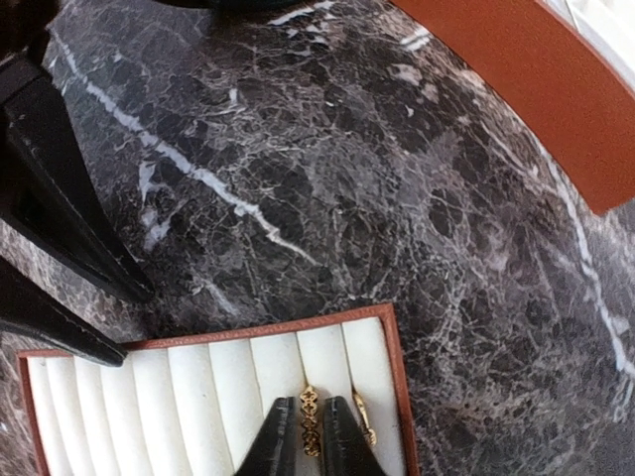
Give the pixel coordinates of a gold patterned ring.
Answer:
(310, 429)

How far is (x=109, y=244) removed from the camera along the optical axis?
89 millimetres

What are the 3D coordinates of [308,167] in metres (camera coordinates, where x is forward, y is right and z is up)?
(0.136, 0.000, 0.029)

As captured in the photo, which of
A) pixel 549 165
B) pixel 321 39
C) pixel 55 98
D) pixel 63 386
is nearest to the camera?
pixel 55 98

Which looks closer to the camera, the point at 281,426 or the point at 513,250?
the point at 281,426

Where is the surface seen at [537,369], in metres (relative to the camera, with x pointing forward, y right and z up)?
(0.108, 0.092, -0.052)

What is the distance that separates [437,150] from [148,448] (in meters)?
0.16

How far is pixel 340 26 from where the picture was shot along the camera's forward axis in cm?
15.4

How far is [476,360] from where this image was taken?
0.11 metres

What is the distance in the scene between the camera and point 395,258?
12.4cm

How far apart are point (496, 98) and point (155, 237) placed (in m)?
0.17

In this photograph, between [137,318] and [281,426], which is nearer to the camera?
[281,426]

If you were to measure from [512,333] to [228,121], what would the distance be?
150 millimetres

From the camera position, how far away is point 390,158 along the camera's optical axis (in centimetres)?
13.4

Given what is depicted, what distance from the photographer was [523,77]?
4.53 inches

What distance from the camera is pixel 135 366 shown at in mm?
100

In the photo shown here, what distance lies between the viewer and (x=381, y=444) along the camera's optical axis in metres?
0.09

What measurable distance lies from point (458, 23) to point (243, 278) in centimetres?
15.0
